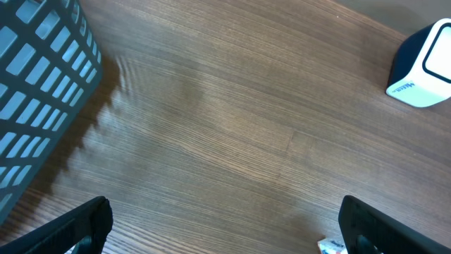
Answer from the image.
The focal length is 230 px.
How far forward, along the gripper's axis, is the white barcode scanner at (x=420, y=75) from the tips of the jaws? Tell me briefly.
Something like 301 millimeters.

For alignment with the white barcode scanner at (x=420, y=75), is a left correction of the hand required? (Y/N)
N

